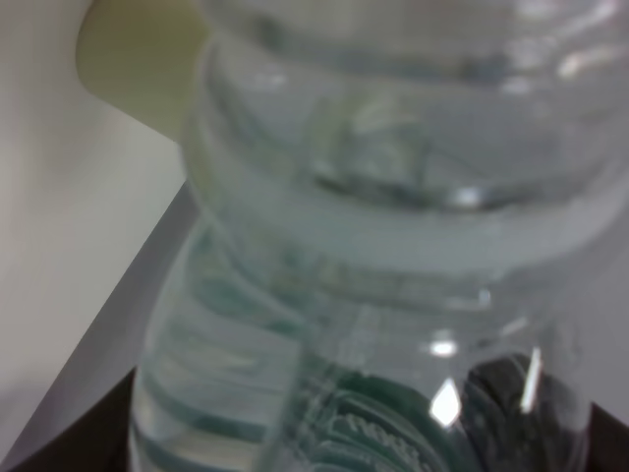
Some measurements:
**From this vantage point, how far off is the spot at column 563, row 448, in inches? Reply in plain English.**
The spot at column 563, row 448 is at a depth of 4.3 in.

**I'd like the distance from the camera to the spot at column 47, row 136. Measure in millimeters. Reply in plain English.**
Measured from the camera, the spot at column 47, row 136 is 250 mm away.

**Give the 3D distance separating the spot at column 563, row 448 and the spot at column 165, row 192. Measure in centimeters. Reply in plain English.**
The straight-line distance between the spot at column 563, row 448 and the spot at column 165, row 192 is 32.2 cm.

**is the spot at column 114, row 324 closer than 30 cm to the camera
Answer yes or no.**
No.

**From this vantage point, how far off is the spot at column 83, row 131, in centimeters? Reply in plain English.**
The camera is separated from the spot at column 83, row 131 by 27.2 cm.

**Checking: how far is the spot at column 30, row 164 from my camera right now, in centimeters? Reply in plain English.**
In this image, the depth of the spot at column 30, row 164 is roughly 24.6 cm.

